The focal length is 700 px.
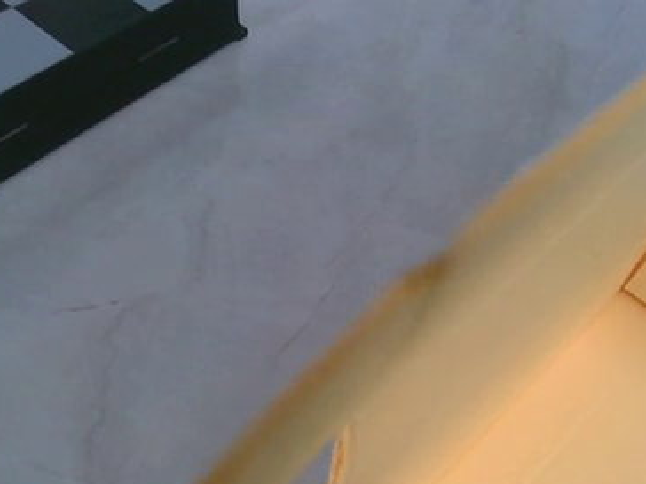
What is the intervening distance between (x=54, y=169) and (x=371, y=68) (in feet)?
0.524

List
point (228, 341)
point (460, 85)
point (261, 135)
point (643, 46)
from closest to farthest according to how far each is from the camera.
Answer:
point (228, 341)
point (261, 135)
point (460, 85)
point (643, 46)

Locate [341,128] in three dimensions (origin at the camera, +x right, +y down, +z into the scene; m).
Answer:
(0.008, -0.051, 0.325)

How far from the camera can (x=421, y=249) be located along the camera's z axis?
0.286m

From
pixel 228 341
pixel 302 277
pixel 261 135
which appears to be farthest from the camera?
pixel 261 135

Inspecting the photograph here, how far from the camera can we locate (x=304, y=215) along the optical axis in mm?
291

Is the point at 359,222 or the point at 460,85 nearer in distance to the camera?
the point at 359,222

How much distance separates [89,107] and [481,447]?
21.0 centimetres

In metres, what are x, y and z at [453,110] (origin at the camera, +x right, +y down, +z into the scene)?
(0.062, -0.062, 0.341)

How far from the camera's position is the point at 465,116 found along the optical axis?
0.339 meters

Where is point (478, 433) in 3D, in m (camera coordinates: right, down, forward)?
(0.052, 0.064, 0.229)

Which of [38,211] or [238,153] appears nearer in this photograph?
[38,211]

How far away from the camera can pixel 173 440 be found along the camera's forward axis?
22.5 cm

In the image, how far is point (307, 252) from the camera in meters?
0.279

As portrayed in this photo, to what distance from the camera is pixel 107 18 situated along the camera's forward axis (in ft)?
0.959

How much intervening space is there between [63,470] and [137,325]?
0.189 ft

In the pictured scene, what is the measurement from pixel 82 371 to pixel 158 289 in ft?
0.137

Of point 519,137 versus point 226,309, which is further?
point 519,137

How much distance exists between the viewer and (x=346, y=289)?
270 mm

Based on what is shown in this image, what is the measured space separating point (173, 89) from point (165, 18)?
35mm

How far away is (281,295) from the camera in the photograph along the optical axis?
265 mm

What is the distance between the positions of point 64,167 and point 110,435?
0.405ft

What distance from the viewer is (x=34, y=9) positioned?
291mm
